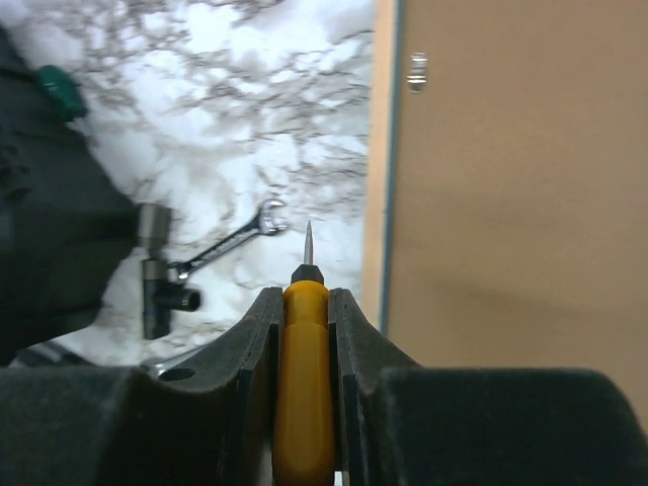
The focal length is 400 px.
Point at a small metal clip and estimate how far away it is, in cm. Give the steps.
Location: (417, 78)
Opposite edges: (415, 92), (418, 53)
Apparent span = sqrt((418 - 415)^2 + (92 - 53)^2) = 39 px
True span: about 2.5 cm
Distance = focal length * true span / apparent span = 400 * 2.5 / 39 = 25.6 cm
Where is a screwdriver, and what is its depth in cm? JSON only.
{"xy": [305, 435], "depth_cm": 8.7}
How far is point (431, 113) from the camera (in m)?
0.243
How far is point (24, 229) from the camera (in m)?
0.296
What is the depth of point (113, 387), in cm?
3.8
